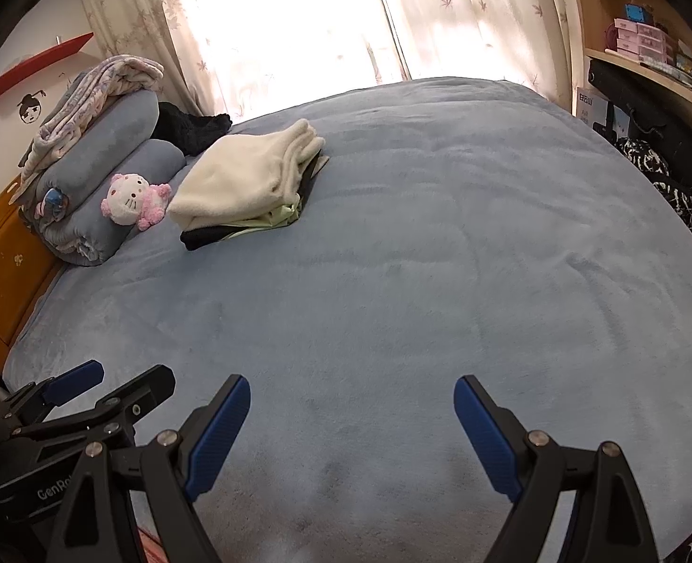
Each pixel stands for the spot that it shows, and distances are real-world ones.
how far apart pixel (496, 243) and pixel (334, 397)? 27.3 cm
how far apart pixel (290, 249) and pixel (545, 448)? 41.0 cm
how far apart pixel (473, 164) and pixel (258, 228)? 42.3 cm
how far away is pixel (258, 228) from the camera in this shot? 49.8 cm
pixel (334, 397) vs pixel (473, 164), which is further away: pixel (473, 164)
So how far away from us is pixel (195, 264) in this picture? 48.9 cm
